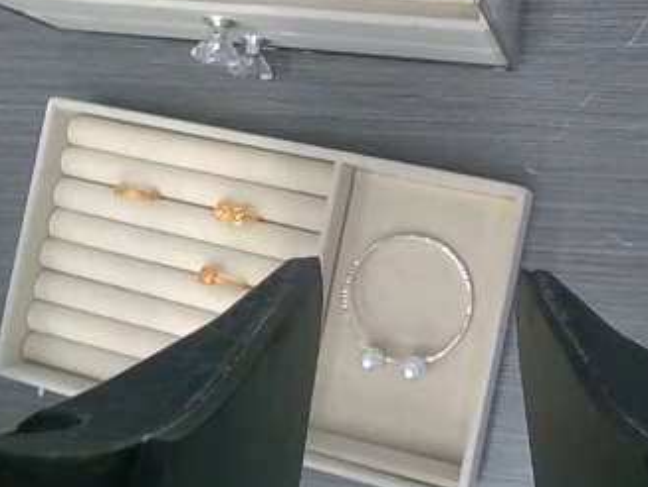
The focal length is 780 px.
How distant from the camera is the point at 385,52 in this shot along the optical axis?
1.115ft

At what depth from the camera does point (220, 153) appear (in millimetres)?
364

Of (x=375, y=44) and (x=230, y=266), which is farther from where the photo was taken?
(x=230, y=266)

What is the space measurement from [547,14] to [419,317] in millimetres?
145

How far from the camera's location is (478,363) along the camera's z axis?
1.089ft

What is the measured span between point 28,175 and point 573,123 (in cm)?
27.3

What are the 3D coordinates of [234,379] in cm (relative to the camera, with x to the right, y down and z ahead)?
(-1.0, 1.6, 9.3)

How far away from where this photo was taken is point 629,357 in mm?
94

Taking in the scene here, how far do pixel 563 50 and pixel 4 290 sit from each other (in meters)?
0.301

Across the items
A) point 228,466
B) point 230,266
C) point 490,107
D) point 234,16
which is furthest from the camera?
point 230,266

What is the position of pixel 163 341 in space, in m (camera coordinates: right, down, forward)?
(-0.072, 0.044, 0.373)

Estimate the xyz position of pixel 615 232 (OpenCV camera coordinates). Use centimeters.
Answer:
(12.4, -0.4, 31.8)

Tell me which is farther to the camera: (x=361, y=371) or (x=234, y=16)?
(x=361, y=371)

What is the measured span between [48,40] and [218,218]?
145 millimetres

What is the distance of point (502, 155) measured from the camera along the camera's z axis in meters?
0.334

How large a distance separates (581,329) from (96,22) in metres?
0.327

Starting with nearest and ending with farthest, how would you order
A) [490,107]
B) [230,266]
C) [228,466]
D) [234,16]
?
[228,466]
[234,16]
[490,107]
[230,266]

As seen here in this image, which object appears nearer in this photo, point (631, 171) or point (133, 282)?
point (631, 171)

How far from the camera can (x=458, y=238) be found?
336 mm

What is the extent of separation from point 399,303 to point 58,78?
21.2 cm

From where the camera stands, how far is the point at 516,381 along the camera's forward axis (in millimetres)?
331

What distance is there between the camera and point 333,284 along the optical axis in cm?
35.4

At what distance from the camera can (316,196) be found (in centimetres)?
34.9
